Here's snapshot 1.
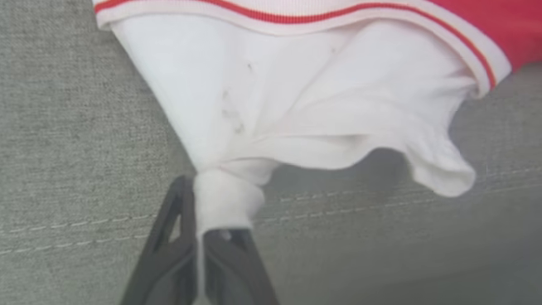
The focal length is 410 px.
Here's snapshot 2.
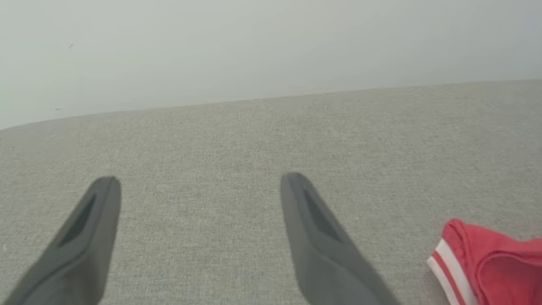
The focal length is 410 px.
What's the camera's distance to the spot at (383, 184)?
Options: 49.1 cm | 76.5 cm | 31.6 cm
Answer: 31.6 cm
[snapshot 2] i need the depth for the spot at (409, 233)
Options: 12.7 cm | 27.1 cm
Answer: 27.1 cm
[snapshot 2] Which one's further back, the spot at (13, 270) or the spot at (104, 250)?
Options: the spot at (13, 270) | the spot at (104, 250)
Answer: the spot at (13, 270)
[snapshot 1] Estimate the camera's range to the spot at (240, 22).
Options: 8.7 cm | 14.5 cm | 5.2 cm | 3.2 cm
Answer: 14.5 cm
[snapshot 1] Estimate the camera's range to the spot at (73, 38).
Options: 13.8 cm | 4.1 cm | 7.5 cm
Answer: 13.8 cm
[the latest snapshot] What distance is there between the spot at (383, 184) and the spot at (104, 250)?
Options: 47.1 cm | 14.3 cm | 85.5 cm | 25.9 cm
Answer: 25.9 cm
